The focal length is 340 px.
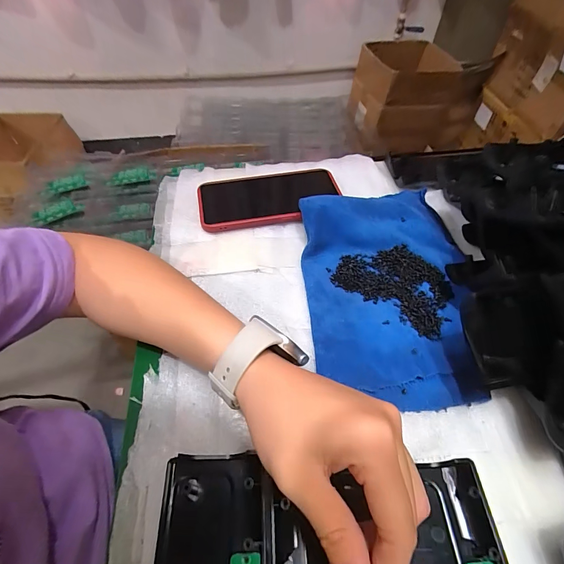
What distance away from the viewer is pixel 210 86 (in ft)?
4.73

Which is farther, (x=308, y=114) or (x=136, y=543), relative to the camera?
(x=308, y=114)

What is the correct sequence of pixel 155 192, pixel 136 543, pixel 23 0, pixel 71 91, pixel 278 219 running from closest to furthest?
pixel 136 543
pixel 278 219
pixel 155 192
pixel 23 0
pixel 71 91

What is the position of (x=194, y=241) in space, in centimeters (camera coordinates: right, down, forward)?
(-9.6, -4.4, 36.9)

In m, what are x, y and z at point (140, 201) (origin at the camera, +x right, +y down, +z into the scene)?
(-0.364, -0.207, 0.867)

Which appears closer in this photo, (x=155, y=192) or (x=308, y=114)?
(x=155, y=192)

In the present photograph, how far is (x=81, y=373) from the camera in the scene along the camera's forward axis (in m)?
1.05

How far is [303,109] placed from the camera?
1.41 m

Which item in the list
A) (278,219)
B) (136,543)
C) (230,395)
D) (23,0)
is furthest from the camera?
(23,0)

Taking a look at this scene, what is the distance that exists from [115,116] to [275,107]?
0.71 metres

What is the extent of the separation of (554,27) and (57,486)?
1591mm

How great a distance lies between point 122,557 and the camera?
21.4 cm

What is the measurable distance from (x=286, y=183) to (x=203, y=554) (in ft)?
1.19

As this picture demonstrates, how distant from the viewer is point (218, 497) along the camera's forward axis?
0.740ft

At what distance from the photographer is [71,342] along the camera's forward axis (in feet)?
3.25

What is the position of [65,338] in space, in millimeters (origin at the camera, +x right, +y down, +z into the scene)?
(-606, 157, 944)

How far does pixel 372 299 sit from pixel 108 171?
0.88 meters

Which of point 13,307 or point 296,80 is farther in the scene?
point 296,80

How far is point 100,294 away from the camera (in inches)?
10.72

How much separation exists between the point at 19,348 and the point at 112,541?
2.400 feet

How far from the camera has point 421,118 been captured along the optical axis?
139.0 centimetres

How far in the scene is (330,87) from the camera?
152.0cm

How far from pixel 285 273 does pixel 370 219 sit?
0.361 feet
